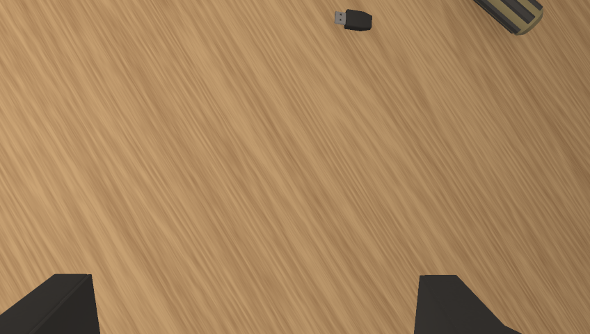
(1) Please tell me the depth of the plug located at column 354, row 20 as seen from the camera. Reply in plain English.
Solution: Maybe 243 millimetres.
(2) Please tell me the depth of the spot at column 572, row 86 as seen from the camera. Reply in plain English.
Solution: Maybe 272 millimetres.
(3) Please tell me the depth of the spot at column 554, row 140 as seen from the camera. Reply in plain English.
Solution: Maybe 262 millimetres.
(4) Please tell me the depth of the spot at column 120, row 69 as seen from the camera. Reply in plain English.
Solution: Maybe 219 millimetres.
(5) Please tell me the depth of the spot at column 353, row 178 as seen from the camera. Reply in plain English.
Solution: Maybe 233 millimetres.
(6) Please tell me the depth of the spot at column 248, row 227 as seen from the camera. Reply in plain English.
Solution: Maybe 218 millimetres.
